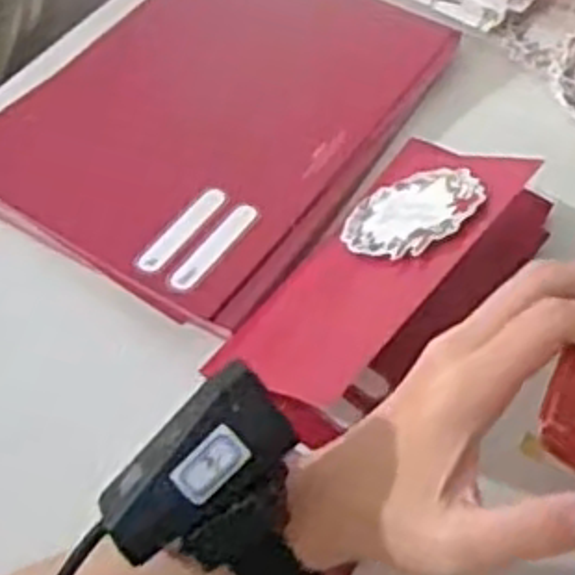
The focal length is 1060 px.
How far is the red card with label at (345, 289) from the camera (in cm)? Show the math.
Edges: (511, 157), (286, 402)
True span: about 15.7 cm
Span in the image = sqrt((511 - 286)^2 + (402 - 157)^2) = 333 px
Depth = focal length * true span / span in the image = 1060 * 15.7 / 333 = 50.0 cm
